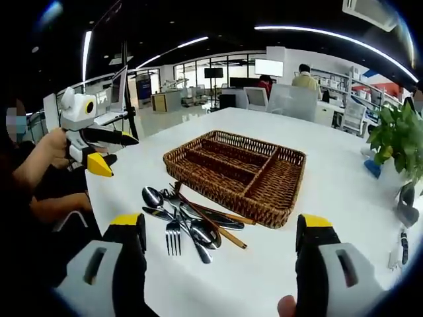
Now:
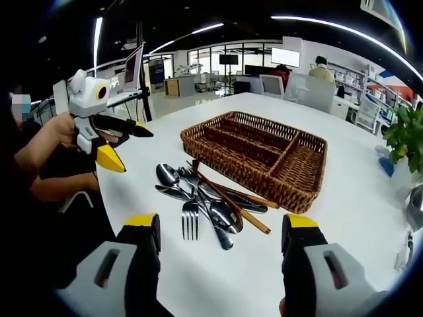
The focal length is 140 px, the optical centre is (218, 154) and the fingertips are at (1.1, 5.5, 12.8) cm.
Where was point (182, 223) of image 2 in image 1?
[166, 240]
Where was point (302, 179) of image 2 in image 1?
[280, 194]
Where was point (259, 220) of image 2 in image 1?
[235, 236]
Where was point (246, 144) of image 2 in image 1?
[224, 165]
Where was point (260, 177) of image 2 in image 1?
[235, 198]
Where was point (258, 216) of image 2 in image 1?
[234, 233]
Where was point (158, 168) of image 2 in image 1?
[144, 191]
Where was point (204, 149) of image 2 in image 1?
[184, 172]
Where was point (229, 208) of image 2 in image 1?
[208, 226]
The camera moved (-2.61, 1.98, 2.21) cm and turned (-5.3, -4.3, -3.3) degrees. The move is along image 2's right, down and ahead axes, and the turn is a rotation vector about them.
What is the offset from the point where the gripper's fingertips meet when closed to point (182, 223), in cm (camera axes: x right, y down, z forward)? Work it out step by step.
In image 1: (166, 240)
Lens distortion: too large to triangulate
Depth by eye ≈ 20.2 cm
Right of the camera ≈ -5.9 cm
Down from the camera ≈ 11.3 cm
Offset = (right, down, depth) - fingertips = (-5.9, 11.3, 20.2) - (1.1, 5.5, 12.8) = (-7.0, 5.8, 7.4) cm
If I closed now, would that point be between the fingertips? no
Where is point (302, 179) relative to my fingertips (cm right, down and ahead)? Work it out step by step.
In image 1: (280, 194)
Lens distortion: too large to triangulate
Depth by eye ≈ 26.5 cm
Right of the camera ≈ 18.4 cm
Down from the camera ≈ 5.6 cm
Offset = (right, down, depth) - fingertips = (18.4, 5.6, 26.5) - (1.1, 5.5, 12.8) = (17.3, 0.1, 13.7) cm
If I closed now, would that point be between the fingertips? no
